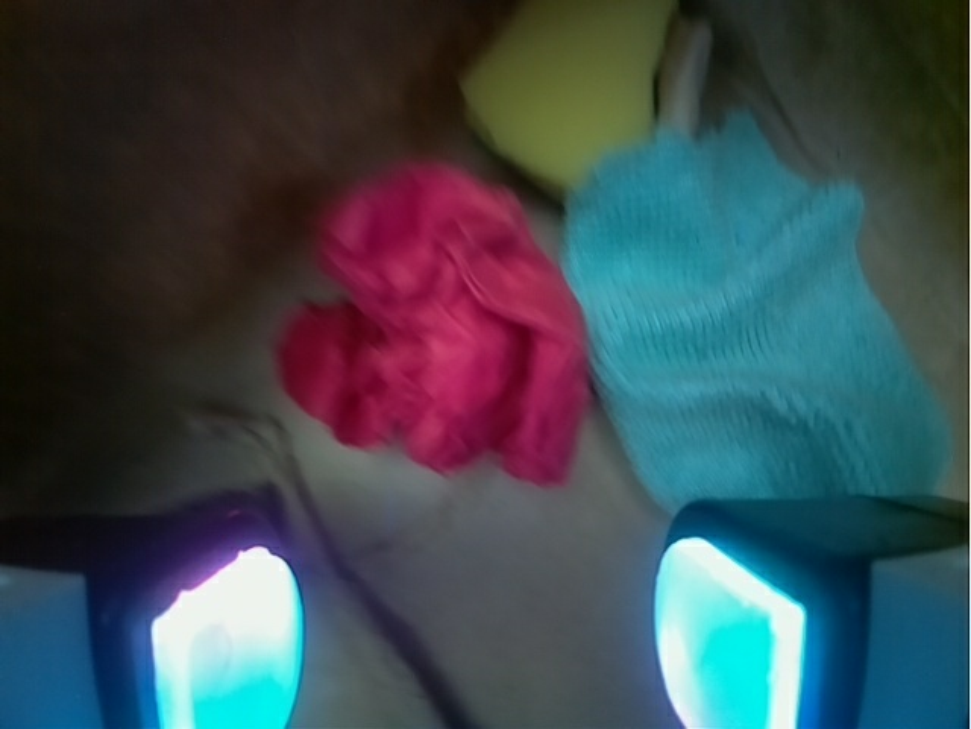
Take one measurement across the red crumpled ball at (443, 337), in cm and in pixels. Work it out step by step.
Physical size ≈ 5.2 cm
Endpoints: (409, 455), (489, 184)
Size in pixels = sqrt((489 - 409)^2 + (455 - 184)^2) = 283 px
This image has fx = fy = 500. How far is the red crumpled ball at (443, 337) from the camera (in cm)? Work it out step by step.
Depth = focal length * physical size / size in pixels = 500 * 5.2 / 283 = 9.2 cm
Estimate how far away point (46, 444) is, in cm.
12.4
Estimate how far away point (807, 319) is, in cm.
11.0
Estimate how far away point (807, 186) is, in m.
0.122
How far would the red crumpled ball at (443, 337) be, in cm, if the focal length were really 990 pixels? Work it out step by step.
Depth = focal length * physical size / size in pixels = 990 * 5.2 / 283 = 18.2 cm
